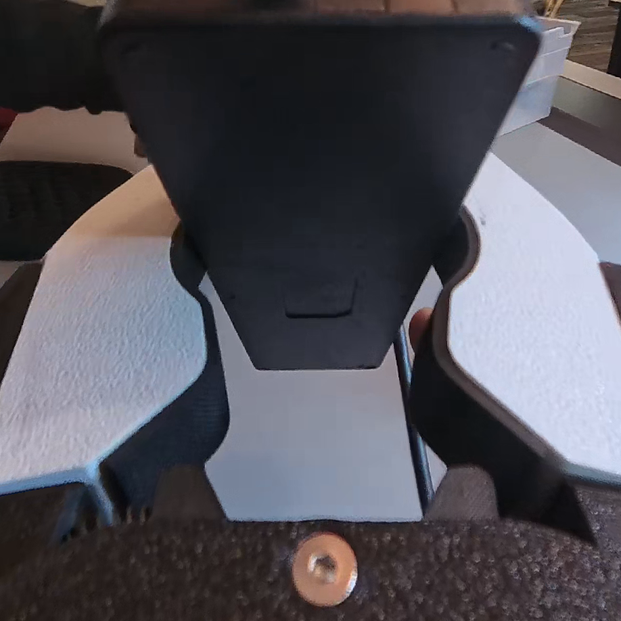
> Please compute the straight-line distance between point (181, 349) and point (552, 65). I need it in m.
0.562 metres
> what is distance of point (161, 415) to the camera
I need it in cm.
7.2 centimetres
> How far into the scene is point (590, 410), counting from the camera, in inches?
2.8 inches
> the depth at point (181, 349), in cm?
7.9 centimetres
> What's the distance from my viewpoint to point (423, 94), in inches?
2.2 inches
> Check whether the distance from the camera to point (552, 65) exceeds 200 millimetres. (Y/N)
Y
